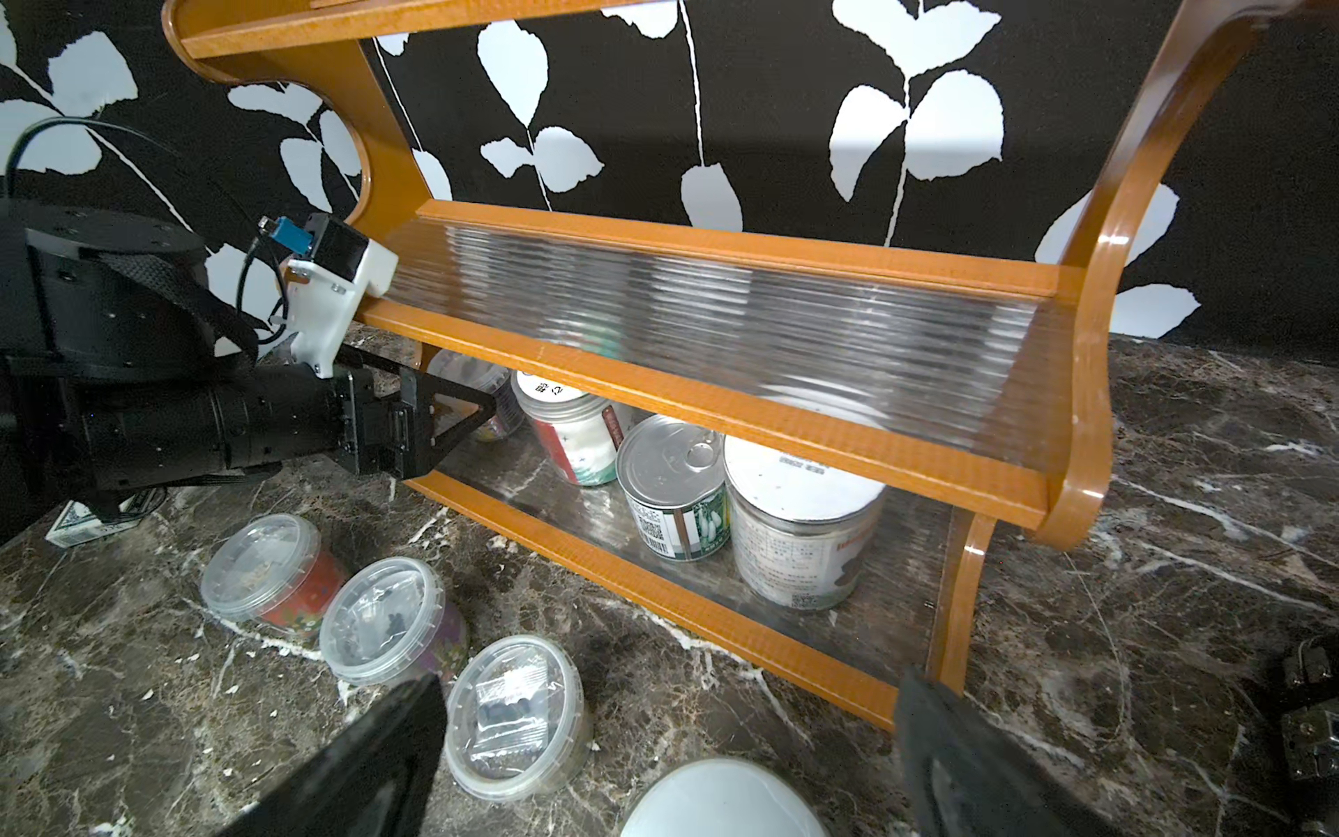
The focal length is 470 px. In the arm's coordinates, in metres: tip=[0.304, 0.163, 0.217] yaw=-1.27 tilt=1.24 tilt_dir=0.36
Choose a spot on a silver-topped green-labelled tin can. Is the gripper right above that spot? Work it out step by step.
Silver-topped green-labelled tin can: pixel (671, 455)
Spot straight below the gripper: (711, 796)
Error right in the picture ≈ -0.017 m
Error up in the picture ≈ 0.171 m
Picture right, in the arm's axes = (cos(yaw), sin(yaw)) = (cos(-1.27), sin(-1.27)) = (0.296, -0.955)
Picture up, in the arm's axes = (-sin(yaw), cos(yaw)) = (0.955, 0.296)
Move = error right * picture right + error up * picture up = -0.017 * (0.296, -0.955) + 0.171 * (0.955, 0.296) = (0.158, 0.067) m
Target = tip + move = (0.304, 0.163) + (0.158, 0.067) = (0.462, 0.230) m
Distance to move = sqrt(0.158^2 + 0.067^2) = 0.172 m
Lined up (within 0.02 m)? 0.172 >= 0.02, so no
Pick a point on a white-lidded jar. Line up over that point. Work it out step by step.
White-lidded jar: pixel (579, 423)
Spot straight below the gripper: (711, 796)
Error right in the picture ≈ -0.081 m
Error up in the picture ≈ 0.200 m
Picture right, in the arm's axes = (cos(yaw), sin(yaw)) = (cos(-1.27), sin(-1.27)) = (0.296, -0.955)
Picture up, in the arm's axes = (-sin(yaw), cos(yaw)) = (0.955, 0.296)
Move = error right * picture right + error up * picture up = -0.081 * (0.296, -0.955) + 0.200 * (0.955, 0.296) = (0.167, 0.137) m
Target = tip + move = (0.304, 0.163) + (0.167, 0.137) = (0.471, 0.300) m
Distance to move = sqrt(0.167^2 + 0.137^2) = 0.216 m
Lined up to begin with (within 0.02 m)? 0.216 >= 0.02, so no
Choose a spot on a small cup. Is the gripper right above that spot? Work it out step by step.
Small cup: pixel (272, 577)
Spot straight below the gripper: (711, 796)
Error right in the picture ≈ -0.288 m
Error up in the picture ≈ 0.118 m
Picture right, in the arm's axes = (cos(yaw), sin(yaw)) = (cos(-1.27), sin(-1.27)) = (0.296, -0.955)
Picture up, in the arm's axes = (-sin(yaw), cos(yaw)) = (0.955, 0.296)
Move = error right * picture right + error up * picture up = -0.288 * (0.296, -0.955) + 0.118 * (0.955, 0.296) = (0.027, 0.310) m
Target = tip + move = (0.304, 0.163) + (0.027, 0.310) = (0.331, 0.473) m
Distance to move = sqrt(0.027^2 + 0.310^2) = 0.311 m
Lined up (within 0.02 m)? 0.311 >= 0.02, so no
